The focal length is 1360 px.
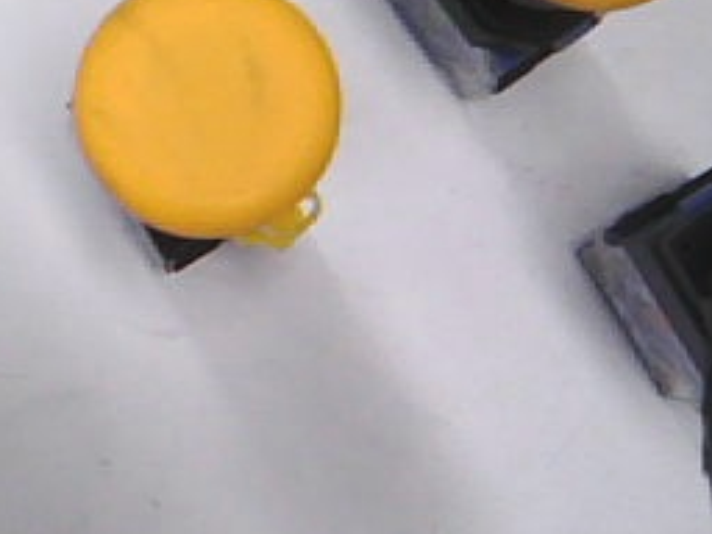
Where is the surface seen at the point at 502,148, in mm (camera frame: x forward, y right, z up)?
(273, 29, 23)

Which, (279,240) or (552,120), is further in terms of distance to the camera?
(552,120)

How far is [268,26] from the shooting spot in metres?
0.19

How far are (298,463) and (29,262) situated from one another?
0.205 feet

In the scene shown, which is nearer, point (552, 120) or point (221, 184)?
point (221, 184)

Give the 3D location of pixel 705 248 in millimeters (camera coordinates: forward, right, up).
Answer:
(236, 58, 4)

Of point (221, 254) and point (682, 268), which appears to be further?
point (221, 254)

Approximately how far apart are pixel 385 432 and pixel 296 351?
2.2 cm

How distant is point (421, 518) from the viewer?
10.45 inches

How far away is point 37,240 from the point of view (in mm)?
255

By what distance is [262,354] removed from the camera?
262mm

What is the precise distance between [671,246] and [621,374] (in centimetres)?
4.3

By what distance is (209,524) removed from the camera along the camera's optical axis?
0.848 feet

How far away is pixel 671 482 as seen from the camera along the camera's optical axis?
27.5 centimetres

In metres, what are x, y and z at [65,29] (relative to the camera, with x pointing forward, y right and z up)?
(0.258, -0.056, 0.045)

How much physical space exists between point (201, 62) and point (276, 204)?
22mm

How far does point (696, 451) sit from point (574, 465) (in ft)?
0.08

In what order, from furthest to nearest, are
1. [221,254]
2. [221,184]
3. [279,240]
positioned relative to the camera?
[221,254] > [279,240] > [221,184]

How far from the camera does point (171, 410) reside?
0.848 ft

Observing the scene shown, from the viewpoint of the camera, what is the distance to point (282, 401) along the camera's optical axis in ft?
0.86

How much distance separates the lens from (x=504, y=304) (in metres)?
0.27

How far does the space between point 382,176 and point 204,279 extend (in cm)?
4.0

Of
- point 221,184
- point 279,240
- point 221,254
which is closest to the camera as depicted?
point 221,184
